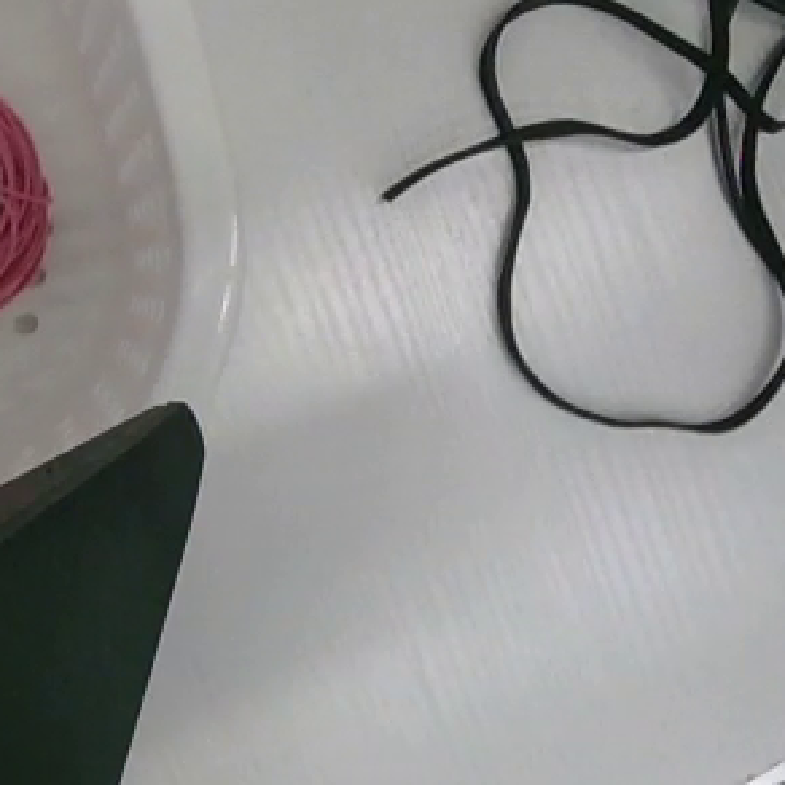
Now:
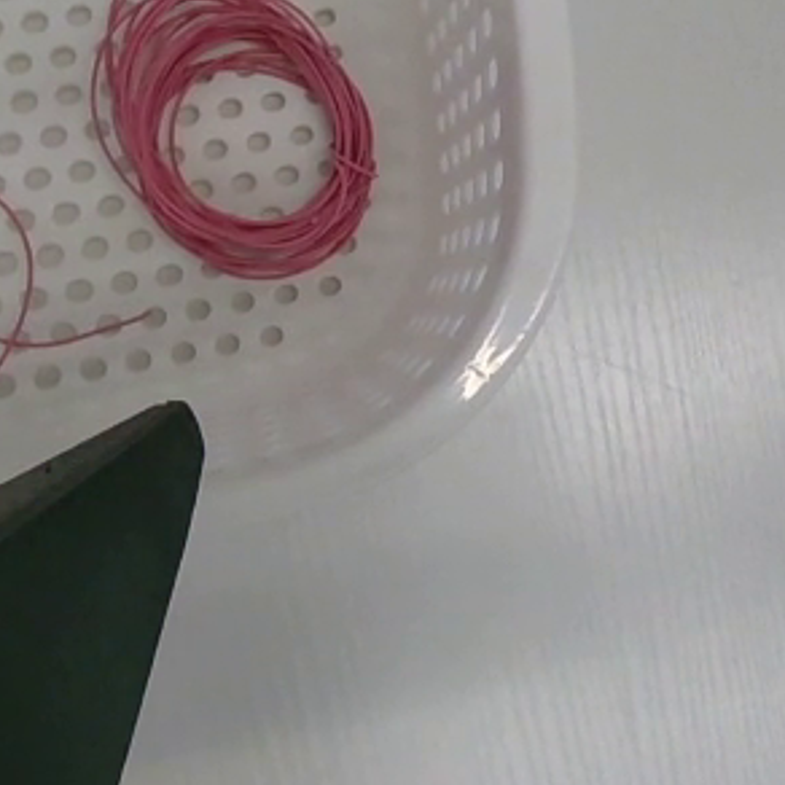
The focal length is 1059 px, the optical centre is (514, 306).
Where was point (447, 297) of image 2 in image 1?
[143, 326]
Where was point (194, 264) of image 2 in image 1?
out of view
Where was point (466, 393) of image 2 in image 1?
hidden
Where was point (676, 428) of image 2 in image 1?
[421, 398]
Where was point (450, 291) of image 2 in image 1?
[144, 321]
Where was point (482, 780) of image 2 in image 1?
[288, 781]
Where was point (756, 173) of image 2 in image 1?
[460, 126]
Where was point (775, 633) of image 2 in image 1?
[551, 573]
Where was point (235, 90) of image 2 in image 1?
out of view
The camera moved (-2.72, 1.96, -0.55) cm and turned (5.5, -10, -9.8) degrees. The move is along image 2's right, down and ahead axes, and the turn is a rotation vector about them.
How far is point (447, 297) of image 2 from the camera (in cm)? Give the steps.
Match in image 1: (143, 326)
Lens distortion: small
Corrected for the turn = (143, 326) rotated by (-5.5, 10, 9.8) degrees = (332, 379)
Parallax in x = 332 − 447 = -115 px
Pixels from centre = 332 − 514 = -182 px
Depth = (focal length × move right − pixels from centre × move ahead) ÷ parallax = (1059 × (-2.72) − (-182) × (-0.55)) ÷ (-115) = (-2880.48 − 100.1) ÷ (-115) = -2980.58 ÷ (-115) = 25.9 cm
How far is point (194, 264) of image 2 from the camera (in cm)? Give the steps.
Match in image 1: out of view, so can't triangulate
Estimated depth ≈ 28.6 cm
